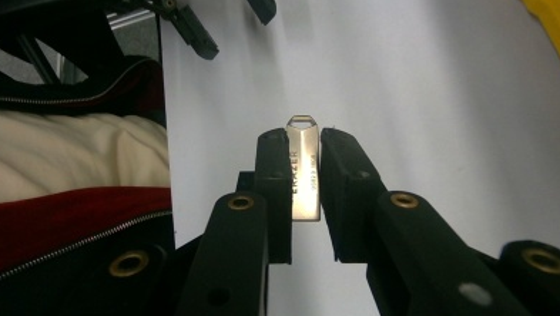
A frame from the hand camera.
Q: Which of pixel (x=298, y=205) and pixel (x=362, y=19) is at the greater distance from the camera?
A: pixel (x=362, y=19)
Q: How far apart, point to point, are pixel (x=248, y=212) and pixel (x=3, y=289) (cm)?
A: 24.9
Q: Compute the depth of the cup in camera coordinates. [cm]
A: not in view
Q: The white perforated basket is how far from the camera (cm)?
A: white perforated basket not visible
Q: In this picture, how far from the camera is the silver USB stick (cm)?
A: 9.8
